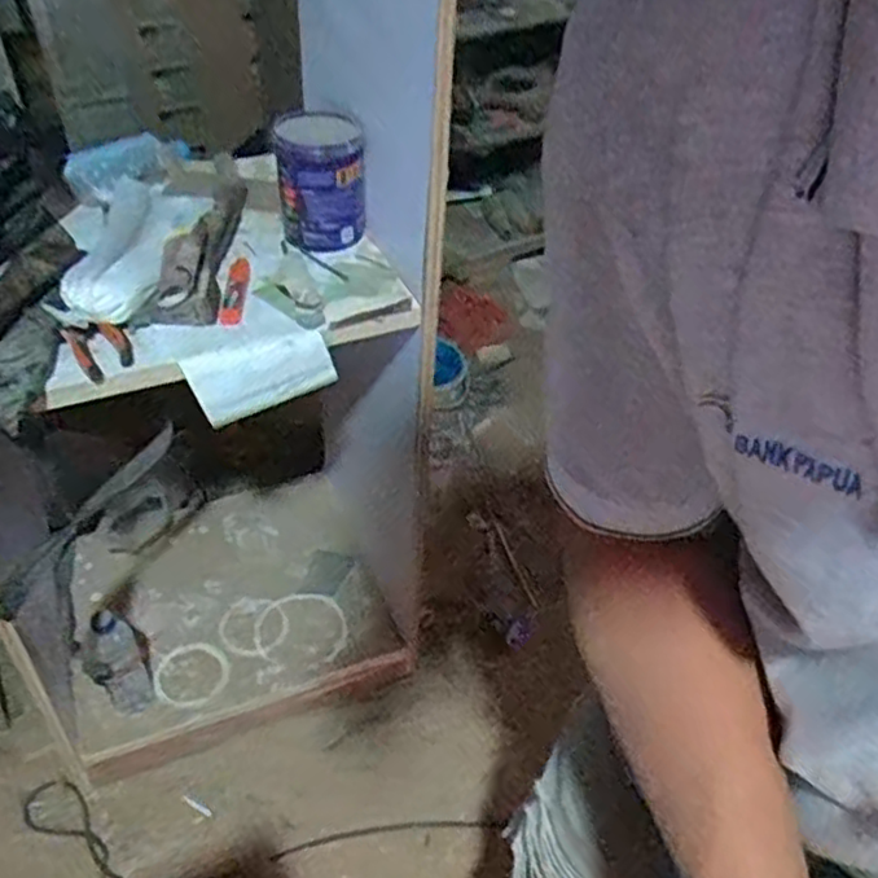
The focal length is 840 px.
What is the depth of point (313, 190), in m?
0.980
